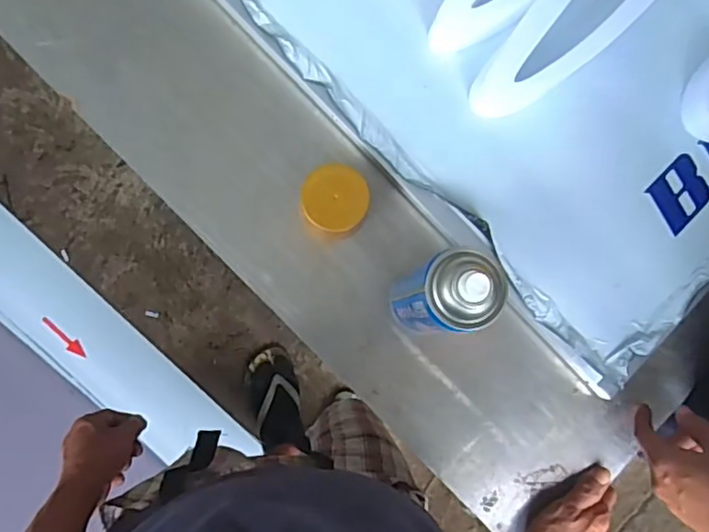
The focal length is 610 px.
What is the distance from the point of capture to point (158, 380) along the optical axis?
128.9 centimetres

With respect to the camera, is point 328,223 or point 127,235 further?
point 127,235

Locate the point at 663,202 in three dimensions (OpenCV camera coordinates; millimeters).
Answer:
(315, -64, 615)

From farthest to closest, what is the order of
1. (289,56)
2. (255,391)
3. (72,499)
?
(255,391) → (289,56) → (72,499)

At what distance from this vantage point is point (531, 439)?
60.5 cm

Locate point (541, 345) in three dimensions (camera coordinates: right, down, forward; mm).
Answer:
(186, 80, 601)

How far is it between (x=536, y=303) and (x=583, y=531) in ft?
0.720

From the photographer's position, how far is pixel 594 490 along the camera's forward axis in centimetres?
58.6

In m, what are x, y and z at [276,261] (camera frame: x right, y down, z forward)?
(-0.076, -0.004, 0.597)

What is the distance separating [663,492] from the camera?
0.527 metres

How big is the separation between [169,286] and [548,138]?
0.963m

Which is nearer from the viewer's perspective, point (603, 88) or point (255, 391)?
point (603, 88)

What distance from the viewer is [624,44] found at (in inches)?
24.17

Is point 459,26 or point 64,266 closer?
point 459,26

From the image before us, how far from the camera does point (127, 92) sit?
59.8 cm

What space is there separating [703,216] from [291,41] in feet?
1.480

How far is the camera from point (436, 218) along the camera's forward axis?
1.979 ft

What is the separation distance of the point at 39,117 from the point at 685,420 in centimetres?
134.4

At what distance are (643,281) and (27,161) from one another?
1.262 metres

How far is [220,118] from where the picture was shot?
0.605m

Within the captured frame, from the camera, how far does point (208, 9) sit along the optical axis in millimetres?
597

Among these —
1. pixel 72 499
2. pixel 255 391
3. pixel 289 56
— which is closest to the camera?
pixel 72 499

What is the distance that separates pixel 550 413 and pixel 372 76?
381 millimetres
